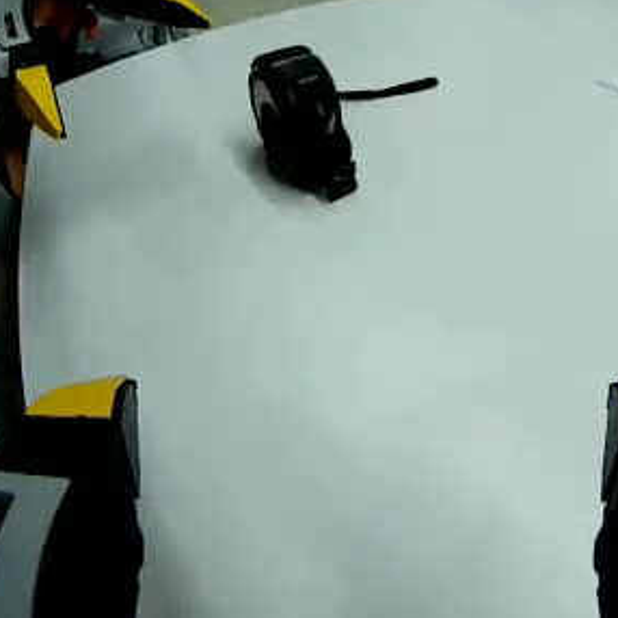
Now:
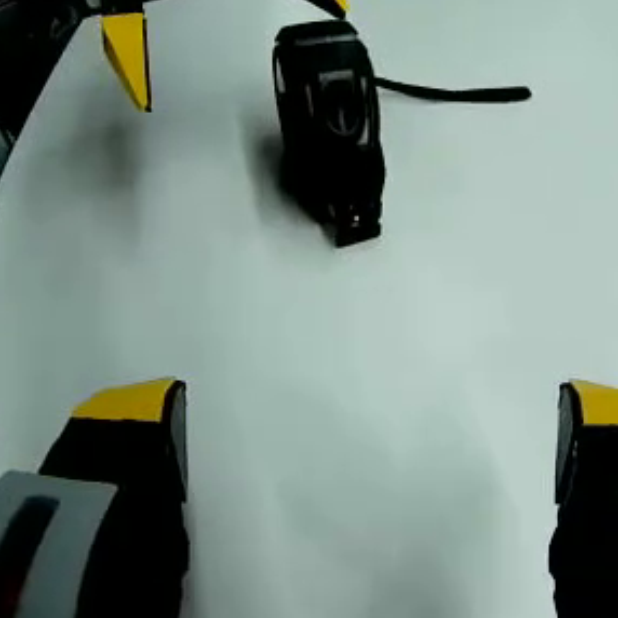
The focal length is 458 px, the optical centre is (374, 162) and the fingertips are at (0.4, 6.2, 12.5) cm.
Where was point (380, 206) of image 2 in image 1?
[353, 166]
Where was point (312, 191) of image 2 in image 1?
[298, 171]
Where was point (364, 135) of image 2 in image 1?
[331, 123]
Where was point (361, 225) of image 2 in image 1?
[344, 182]
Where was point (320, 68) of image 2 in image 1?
[296, 76]
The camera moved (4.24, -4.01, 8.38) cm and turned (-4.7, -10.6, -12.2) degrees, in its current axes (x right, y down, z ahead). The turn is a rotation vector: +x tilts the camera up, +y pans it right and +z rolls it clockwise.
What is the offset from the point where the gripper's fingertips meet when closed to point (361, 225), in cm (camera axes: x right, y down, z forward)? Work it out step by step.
Match in image 1: (344, 182)
Lens distortion: small
With the camera's turn undone = (344, 182) rotated by (4.7, 10.6, 12.2) degrees = (429, 147)
Disparity in y = 147 - 225 = -78 px
Pixels from centre = 147 - 162 = -15 px
Depth = (focal length * move down - pixels from centre * move ahead) / disparity = (458 * (-4.01) - (-15) * 8.38) / (-78) = (-1836.58 - (-125.7)) / (-78) = -1710.88 / (-78) = 21.9 cm
Right of the camera = (x - centre x) * depth / focal length = (361 - 374) * 21.9 / 458 = -0.6 cm
Down from the camera = (y - centre y) * depth / focal length = (225 - 162) * 21.9 / 458 = 3.0 cm
Offset = (right, down, depth) - fingertips = (-0.6, 3.0, 21.9) - (0.4, 6.2, 12.5) = (-1.0, -3.2, 9.4) cm
Is that point where the fingertips would close? no
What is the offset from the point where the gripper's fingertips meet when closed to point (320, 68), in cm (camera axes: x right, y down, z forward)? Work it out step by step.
Match in image 1: (296, 76)
Lens distortion: small
With the camera's turn undone = (296, 76) rotated by (4.7, 10.6, 12.2) degrees = (404, 32)
Disparity in x = 404 - 320 = 84 px
Pixels from centre = 404 - 374 = 30 px
Depth = (focal length * move right - pixels from centre * move ahead) / disparity = (458 * 4.24 - 30 * 8.38) / 84 = (1941.92 - 251.4) / 84 = 1690.52 / 84 = 20.1 cm
Right of the camera = (x - centre x) * depth / focal length = (320 - 374) * 20.1 / 458 = -2.4 cm
Down from the camera = (y - centre y) * depth / focal length = (68 - 162) * 20.1 / 458 = -4.1 cm
Offset = (right, down, depth) - fingertips = (-2.4, -4.1, 20.1) - (0.4, 6.2, 12.5) = (-2.8, -10.3, 7.6) cm
Is that point where the fingertips would close? no
